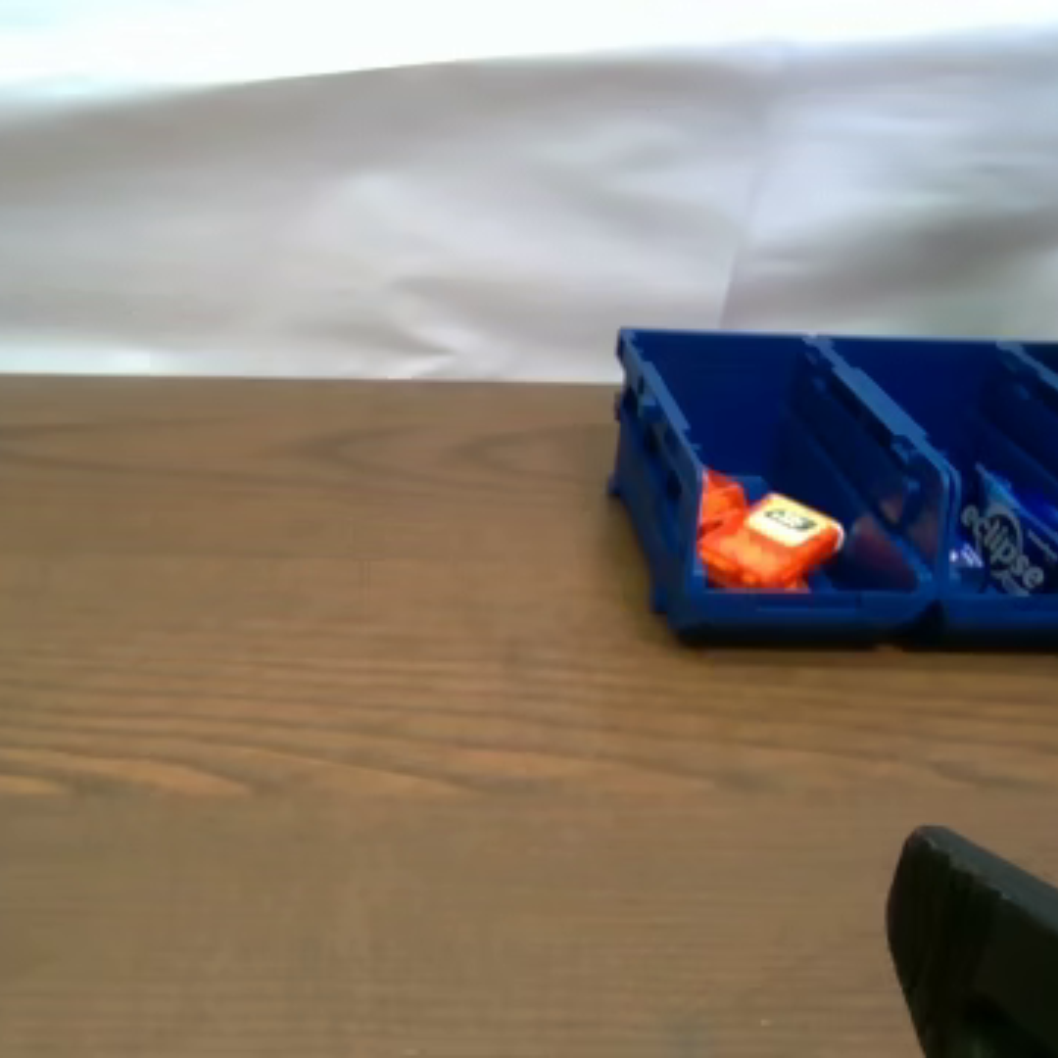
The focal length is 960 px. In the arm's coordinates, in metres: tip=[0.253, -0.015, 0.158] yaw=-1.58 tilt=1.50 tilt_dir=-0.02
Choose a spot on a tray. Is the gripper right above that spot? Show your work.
Tray: pixel (783, 601)
Spot straight below the gripper: below the picture
Offset right in the picture ≈ 0.137 m
Offset up in the picture ≈ 0.253 m
Picture right, in the arm's axes = (cos(yaw), sin(yaw)) = (cos(-1.58), sin(-1.58)) = (-0.009, -1.000)
Picture up, in the arm's axes = (-sin(yaw), cos(yaw)) = (1.000, -0.009)
Move = offset right × picture right + offset up × picture up = 0.137 × (-0.009, -1.000) + 0.253 × (1.000, -0.009) = (0.252, -0.139) m
Goal = tip + move = (0.253, -0.015) + (0.252, -0.139) = (0.505, -0.154) m
Length of the move = √(0.252² + (-0.139)²) = 0.288 m
Lined up (within 0.02 m)? 0.288 ≥ 0.02, so no
